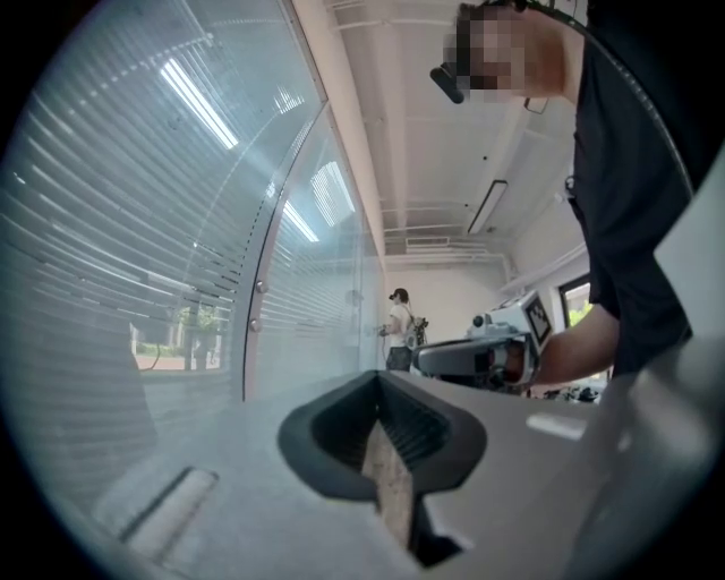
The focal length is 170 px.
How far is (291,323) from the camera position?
55.3 cm

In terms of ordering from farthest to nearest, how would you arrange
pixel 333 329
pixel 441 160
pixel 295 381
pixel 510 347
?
pixel 441 160 > pixel 333 329 > pixel 295 381 > pixel 510 347

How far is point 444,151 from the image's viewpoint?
74.30 inches

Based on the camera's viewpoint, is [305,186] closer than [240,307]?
No

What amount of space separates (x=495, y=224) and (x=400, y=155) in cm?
231.8

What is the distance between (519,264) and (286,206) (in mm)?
4271

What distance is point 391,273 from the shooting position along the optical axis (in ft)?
12.358

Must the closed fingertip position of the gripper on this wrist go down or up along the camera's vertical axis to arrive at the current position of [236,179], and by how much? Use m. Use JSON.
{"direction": "up", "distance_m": 0.322}

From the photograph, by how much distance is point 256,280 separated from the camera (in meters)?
0.393

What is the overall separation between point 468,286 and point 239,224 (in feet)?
12.873

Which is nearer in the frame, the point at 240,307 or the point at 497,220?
the point at 240,307

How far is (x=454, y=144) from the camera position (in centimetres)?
176.3

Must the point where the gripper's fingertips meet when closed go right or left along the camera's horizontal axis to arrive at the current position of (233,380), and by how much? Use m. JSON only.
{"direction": "left", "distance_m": 0.318}

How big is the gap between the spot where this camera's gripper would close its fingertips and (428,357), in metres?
0.070

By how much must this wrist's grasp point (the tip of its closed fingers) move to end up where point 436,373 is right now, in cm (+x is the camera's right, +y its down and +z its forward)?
(6.0, 3.0, 3.9)

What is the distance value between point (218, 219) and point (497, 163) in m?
2.960

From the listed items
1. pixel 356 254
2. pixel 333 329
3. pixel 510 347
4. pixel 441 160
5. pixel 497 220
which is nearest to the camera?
pixel 510 347

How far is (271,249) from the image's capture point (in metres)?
0.458

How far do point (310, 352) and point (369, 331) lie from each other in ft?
3.915

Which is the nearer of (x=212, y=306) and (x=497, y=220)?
(x=212, y=306)

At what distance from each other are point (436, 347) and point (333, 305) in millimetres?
808

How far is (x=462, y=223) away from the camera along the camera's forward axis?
3.147m

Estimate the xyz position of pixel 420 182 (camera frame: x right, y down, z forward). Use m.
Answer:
(0.882, -1.706, 2.452)

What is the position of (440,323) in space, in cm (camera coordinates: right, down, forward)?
(147.6, 71.8, 323.3)

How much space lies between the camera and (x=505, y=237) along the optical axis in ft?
10.107

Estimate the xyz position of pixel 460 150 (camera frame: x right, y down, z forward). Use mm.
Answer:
(1312, -1928, 1821)

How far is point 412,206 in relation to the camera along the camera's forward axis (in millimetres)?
2936
